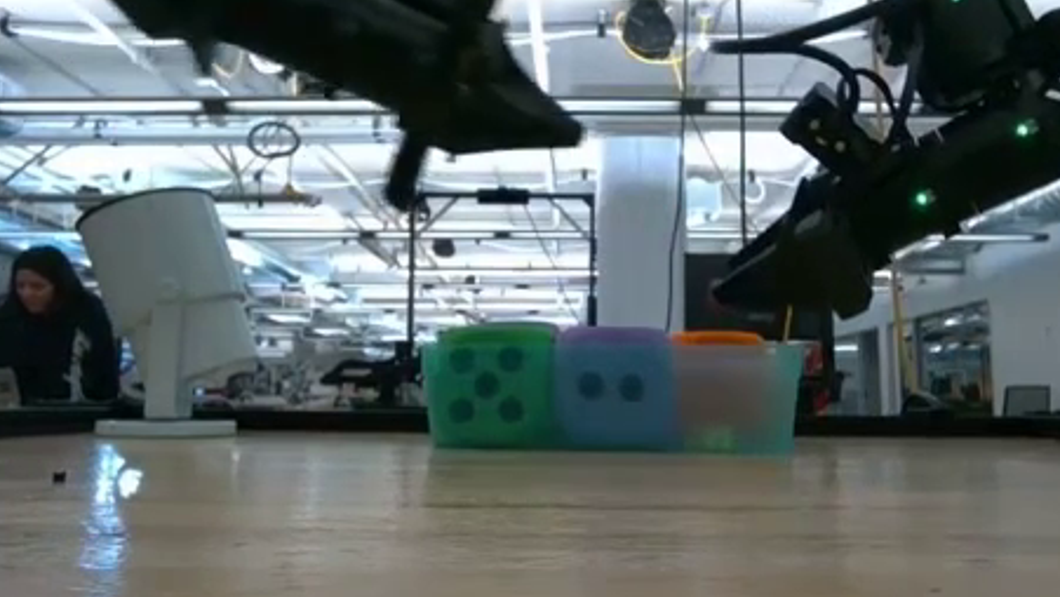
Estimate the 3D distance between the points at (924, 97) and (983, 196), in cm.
7.1
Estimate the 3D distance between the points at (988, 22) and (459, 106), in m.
0.296
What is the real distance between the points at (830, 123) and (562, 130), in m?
0.150
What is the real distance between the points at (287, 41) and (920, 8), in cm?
34.7
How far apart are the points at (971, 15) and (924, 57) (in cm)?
3.0
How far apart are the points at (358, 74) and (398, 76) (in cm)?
2.1
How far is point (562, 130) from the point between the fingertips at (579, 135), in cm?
1.6
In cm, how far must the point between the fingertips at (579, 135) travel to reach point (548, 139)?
2.1
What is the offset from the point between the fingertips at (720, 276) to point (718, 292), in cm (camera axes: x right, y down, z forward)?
-0.8, 1.2, -3.1
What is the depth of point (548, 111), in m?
0.442
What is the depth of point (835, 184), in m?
0.446
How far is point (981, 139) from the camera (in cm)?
41.4
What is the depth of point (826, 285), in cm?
40.5
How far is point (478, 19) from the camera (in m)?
0.372
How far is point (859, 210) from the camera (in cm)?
44.8
